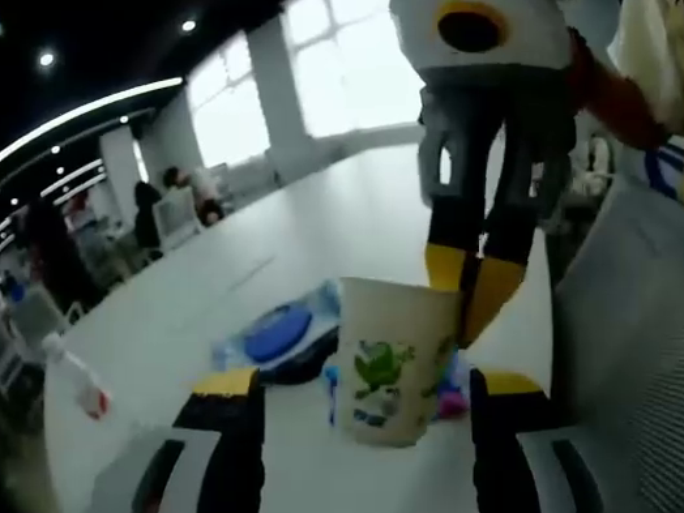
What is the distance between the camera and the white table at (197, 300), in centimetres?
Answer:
53.5 cm or so.
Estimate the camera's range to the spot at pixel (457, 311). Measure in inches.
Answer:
Somewhere near 4.3 in.
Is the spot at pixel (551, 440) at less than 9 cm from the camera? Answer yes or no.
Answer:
yes
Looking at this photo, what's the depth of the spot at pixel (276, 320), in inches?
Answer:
Roughly 15.1 in.
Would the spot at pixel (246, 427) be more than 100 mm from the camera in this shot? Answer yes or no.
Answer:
no
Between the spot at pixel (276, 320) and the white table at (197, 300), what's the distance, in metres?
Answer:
The distance is about 0.264 m.
